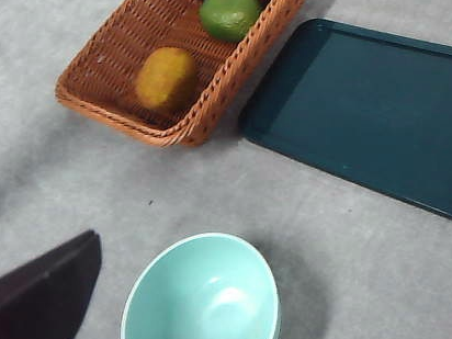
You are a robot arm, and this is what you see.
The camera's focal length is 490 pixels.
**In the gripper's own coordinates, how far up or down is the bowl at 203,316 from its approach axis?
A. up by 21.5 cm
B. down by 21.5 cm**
B

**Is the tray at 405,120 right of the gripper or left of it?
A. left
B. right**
B

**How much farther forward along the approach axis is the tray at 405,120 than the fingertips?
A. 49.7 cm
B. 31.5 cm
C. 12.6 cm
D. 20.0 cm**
B

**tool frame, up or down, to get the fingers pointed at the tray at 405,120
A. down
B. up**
A

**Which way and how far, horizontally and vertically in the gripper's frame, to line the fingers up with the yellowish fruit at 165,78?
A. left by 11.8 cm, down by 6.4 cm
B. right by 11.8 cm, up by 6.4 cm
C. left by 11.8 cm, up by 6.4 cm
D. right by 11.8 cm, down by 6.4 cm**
A

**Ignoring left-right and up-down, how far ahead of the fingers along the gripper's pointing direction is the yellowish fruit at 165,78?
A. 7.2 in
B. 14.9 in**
B

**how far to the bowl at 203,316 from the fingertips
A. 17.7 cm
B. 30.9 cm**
B

